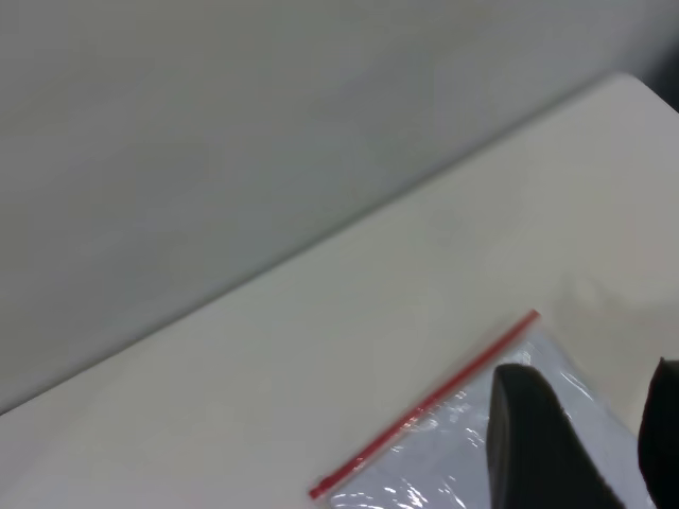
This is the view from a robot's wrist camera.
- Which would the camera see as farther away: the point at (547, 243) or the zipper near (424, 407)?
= point at (547, 243)
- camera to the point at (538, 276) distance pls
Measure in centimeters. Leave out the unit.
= 74.3
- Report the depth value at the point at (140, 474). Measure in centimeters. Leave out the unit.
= 63.4
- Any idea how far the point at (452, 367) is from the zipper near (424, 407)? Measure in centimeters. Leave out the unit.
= 5.6
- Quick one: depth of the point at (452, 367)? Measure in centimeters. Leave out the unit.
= 68.9
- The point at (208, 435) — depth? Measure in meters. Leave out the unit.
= 0.653
